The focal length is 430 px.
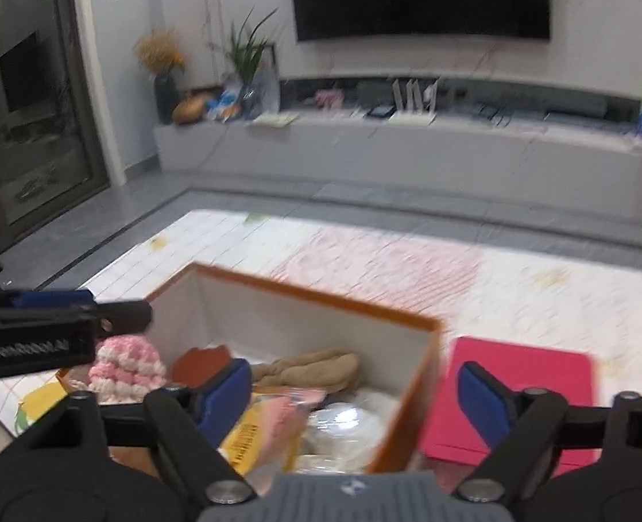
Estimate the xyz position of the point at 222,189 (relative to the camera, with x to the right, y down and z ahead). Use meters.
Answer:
(-0.536, -0.383, 2.271)

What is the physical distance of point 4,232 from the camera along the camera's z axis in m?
2.093

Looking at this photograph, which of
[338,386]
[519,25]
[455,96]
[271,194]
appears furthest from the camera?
[271,194]

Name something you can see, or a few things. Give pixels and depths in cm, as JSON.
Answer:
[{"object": "orange-rimmed box", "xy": [409, 323], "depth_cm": 37.2}, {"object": "red lid", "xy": [535, 366], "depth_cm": 29.1}, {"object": "tan plush", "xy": [308, 367], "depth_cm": 37.1}]

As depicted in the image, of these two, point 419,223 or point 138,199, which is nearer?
point 419,223

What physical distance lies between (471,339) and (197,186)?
2.253 m

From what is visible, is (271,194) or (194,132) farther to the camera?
(194,132)

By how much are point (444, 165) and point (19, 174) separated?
2493mm

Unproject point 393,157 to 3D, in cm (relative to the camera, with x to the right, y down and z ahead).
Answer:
(32.3, -47.1, 190.2)

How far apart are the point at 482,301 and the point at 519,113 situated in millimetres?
1558

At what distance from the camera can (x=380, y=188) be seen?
79.12 inches

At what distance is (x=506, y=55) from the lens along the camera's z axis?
1.606 metres

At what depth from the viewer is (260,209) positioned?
1.977 metres

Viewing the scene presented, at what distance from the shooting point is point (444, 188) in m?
1.851

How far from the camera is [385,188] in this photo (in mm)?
2001

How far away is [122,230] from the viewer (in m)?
2.017

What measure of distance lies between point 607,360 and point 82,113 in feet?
9.581

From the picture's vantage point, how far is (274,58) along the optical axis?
2170 millimetres
